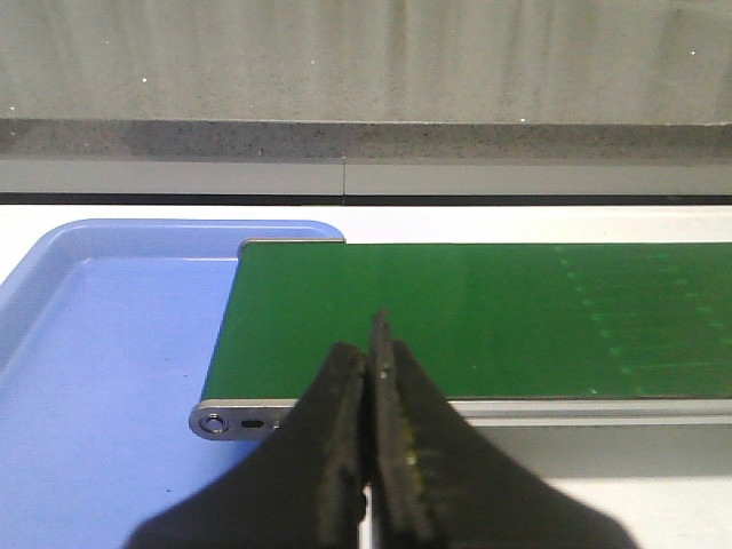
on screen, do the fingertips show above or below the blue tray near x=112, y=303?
In the 2D image, the fingertips are below the blue tray near x=112, y=303.
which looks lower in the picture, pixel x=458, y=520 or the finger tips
Pixel x=458, y=520 is lower in the picture.
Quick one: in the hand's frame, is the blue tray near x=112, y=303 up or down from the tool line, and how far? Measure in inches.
Shift 5.0 in down.
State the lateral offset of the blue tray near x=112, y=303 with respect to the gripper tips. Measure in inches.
7.9 in to the left or so.
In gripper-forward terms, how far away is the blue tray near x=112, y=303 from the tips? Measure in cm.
About 31.9 cm along the axis.
